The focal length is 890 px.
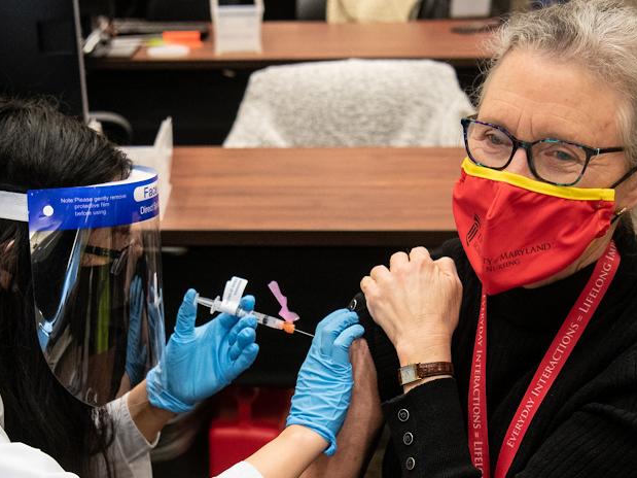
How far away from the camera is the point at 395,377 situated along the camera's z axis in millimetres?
1444

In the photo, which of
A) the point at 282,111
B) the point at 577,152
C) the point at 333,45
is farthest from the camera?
the point at 333,45

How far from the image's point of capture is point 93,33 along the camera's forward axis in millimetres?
3821

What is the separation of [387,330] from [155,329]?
1.40 ft

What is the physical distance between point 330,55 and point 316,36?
439mm

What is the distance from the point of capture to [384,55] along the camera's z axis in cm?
381

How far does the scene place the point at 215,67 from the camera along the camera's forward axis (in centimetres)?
393

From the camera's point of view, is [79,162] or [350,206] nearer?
[79,162]

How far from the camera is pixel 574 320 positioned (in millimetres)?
1319

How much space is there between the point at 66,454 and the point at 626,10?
112 centimetres

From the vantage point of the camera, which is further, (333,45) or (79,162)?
(333,45)

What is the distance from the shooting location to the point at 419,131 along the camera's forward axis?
3110mm

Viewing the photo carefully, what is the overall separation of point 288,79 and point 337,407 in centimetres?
185

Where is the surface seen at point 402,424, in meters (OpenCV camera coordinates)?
(0.12, 0.27, 1.30)

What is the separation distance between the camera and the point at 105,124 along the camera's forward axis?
373cm

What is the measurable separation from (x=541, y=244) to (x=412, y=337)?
0.23 metres

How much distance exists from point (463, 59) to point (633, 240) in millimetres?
2532

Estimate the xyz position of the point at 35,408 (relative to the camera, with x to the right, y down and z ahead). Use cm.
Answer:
(-45, 27, 140)

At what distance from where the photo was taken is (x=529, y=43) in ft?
4.22

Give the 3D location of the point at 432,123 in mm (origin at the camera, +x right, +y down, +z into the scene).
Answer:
(391, -398, 3086)

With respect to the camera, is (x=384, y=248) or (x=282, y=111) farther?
(x=282, y=111)

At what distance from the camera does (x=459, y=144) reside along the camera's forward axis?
299 centimetres

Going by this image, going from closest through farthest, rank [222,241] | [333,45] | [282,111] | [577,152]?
[577,152]
[222,241]
[282,111]
[333,45]
